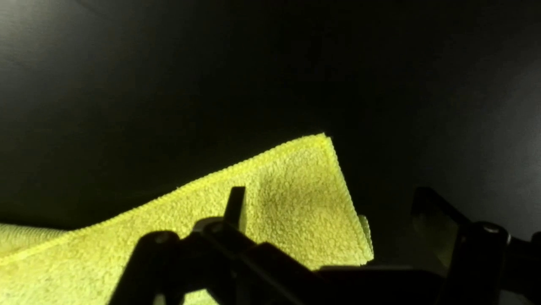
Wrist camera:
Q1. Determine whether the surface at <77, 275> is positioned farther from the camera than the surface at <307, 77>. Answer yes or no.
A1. yes

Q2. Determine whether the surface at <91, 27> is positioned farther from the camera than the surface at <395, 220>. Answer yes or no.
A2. no

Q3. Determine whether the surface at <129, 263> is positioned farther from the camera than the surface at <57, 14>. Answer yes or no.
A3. no

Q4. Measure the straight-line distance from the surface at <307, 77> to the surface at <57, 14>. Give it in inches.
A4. 4.7

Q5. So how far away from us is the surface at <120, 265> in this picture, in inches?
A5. 7.2

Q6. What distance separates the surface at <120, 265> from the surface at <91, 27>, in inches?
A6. 5.1

